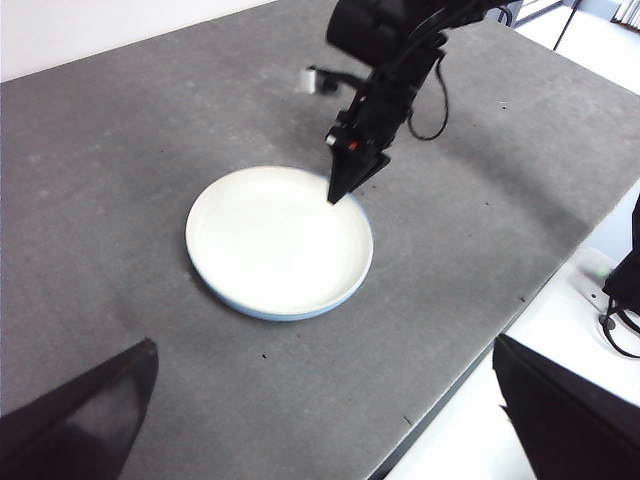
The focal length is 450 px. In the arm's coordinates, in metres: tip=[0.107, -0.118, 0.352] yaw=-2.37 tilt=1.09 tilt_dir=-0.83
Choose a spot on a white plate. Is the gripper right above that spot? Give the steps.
White plate: pixel (275, 241)
Going straight down, the gripper lands: below the image
Error right in the image ~ -0.045 m
Error up in the image ~ 0.304 m
Image right, in the arm's axes = (cos(yaw), sin(yaw)) = (cos(-2.37), sin(-2.37)) = (-0.717, -0.697)
Image up, in the arm's axes = (-sin(yaw), cos(yaw)) = (0.697, -0.717)
Move = error right * image right + error up * image up = -0.045 * (-0.717, -0.697) + 0.304 * (0.697, -0.717) = (0.244, -0.187) m
New position = tip + move = (0.107, -0.118) + (0.244, -0.187) = (0.351, -0.305) m
Distance to move = sqrt(0.244**2 + (-0.187)**2) = 0.307 m
Lined up (within 0.02 m)? 0.307 >= 0.02, so no
